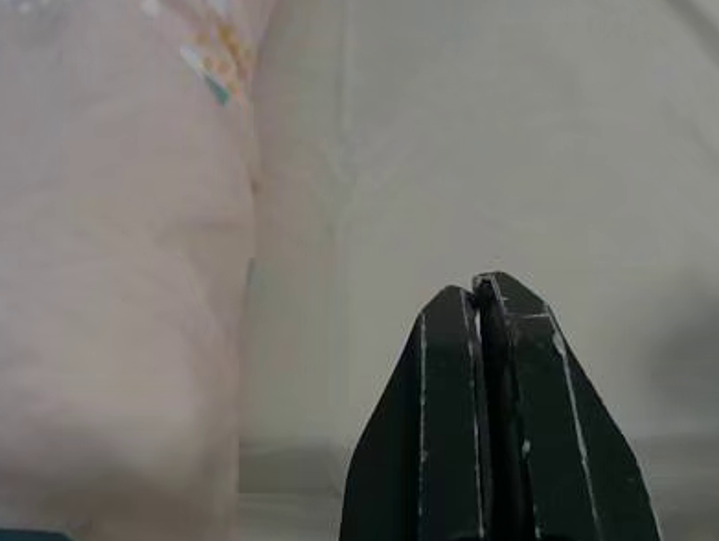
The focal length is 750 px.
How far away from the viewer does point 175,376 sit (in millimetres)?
359

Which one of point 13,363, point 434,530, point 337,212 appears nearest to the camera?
point 434,530

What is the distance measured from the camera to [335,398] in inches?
16.22

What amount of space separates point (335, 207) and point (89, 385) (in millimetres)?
184

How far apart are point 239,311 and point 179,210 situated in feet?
0.206

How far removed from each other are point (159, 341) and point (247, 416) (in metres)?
0.076

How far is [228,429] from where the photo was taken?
376mm

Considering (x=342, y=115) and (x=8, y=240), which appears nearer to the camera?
(x=8, y=240)

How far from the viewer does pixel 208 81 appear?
43.5 cm

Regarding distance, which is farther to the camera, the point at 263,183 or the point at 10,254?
the point at 263,183

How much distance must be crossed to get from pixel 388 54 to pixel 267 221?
0.152m

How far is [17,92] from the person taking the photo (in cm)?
39.0

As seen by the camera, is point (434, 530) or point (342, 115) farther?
point (342, 115)

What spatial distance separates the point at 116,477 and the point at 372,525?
0.991 feet

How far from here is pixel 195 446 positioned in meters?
0.356

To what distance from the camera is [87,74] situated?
0.400 meters

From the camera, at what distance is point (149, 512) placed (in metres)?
0.350

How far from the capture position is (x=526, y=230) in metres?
0.436

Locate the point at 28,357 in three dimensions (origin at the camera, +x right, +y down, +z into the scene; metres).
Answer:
(-0.145, 0.038, 0.344)

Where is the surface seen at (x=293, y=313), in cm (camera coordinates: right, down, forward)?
(-3.8, 2.4, 43.8)

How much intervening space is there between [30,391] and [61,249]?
0.066 metres

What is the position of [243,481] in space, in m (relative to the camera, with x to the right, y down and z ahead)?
(-0.064, 0.115, 0.427)

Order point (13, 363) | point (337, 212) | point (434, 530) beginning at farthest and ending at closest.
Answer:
point (337, 212), point (13, 363), point (434, 530)
